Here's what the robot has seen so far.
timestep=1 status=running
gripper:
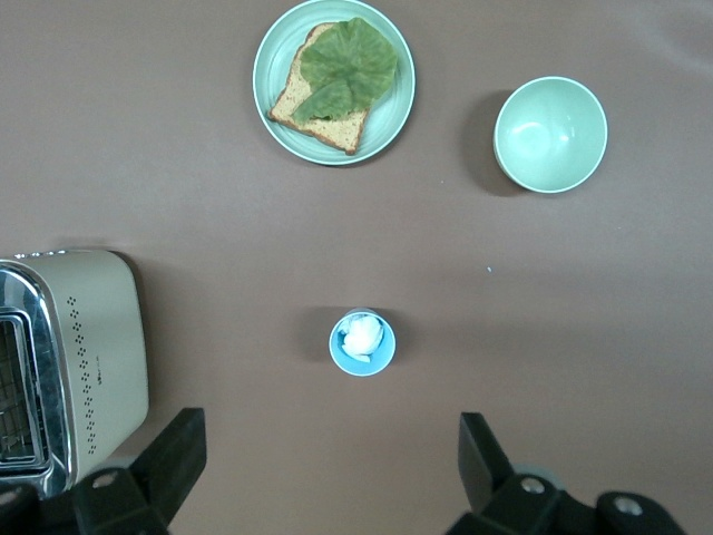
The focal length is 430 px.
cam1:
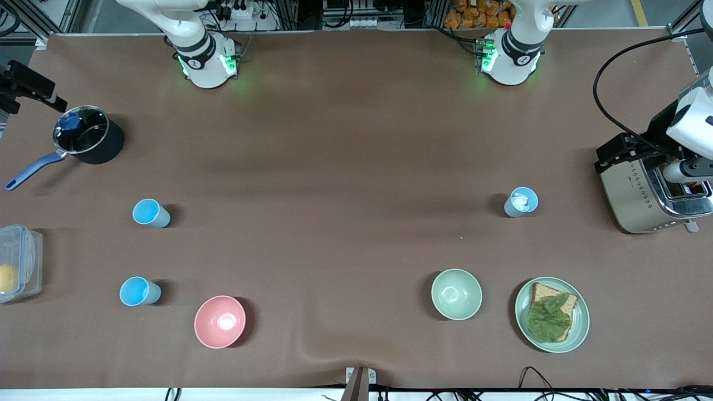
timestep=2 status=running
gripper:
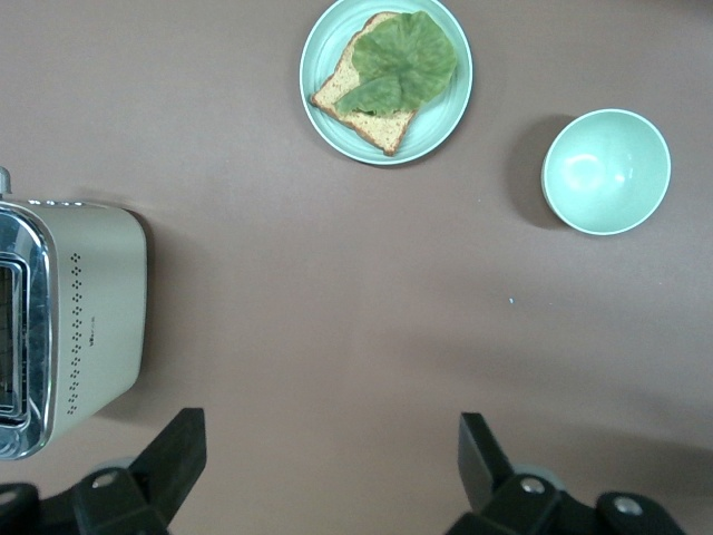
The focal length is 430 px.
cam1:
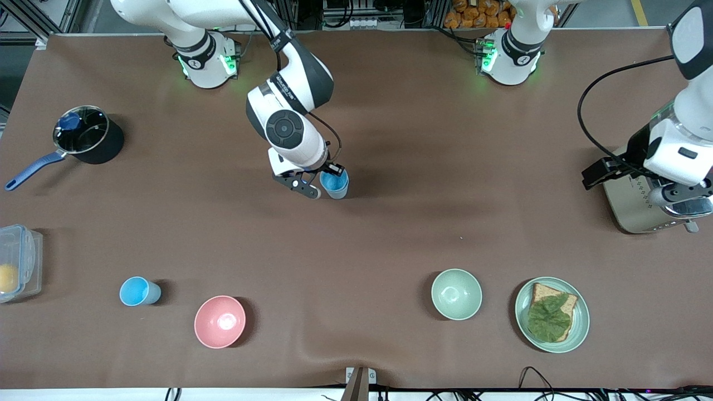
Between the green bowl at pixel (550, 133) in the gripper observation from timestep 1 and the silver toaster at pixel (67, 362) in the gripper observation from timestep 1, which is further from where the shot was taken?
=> green bowl
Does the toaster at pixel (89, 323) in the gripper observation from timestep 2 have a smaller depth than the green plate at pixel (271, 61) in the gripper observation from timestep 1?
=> Yes
